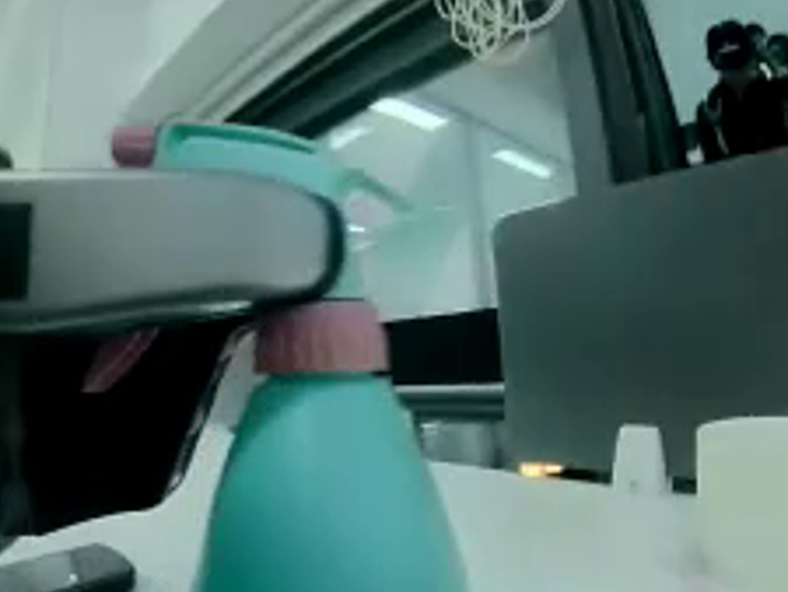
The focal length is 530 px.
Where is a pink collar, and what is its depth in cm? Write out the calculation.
Pixel: (327, 341)
Edges: (260, 338), (386, 338)
Apparent size = 386 - 260 = 126 px
Actual size ≈ 2.6 cm
Distance from the camera = focal length × actual size / apparent size = 530 × 2.6 / 126 = 10.9 cm
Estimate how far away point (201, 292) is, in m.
0.093
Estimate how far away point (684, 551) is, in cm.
27.6
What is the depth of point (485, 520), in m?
0.393
